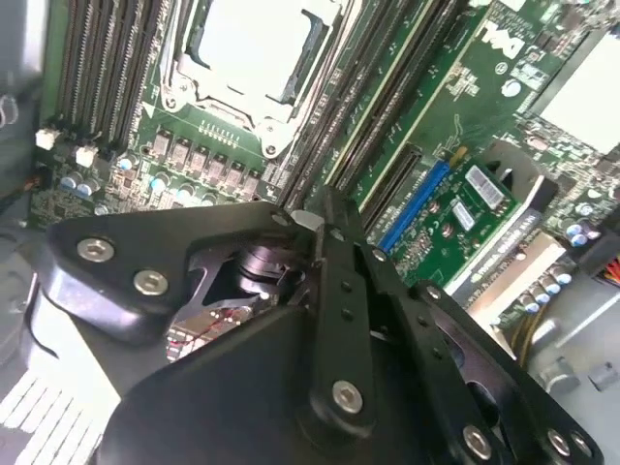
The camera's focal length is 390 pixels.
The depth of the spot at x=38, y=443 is 0.39m.
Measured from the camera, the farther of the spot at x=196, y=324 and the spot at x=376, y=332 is the spot at x=196, y=324.
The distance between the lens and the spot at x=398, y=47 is 0.18m.
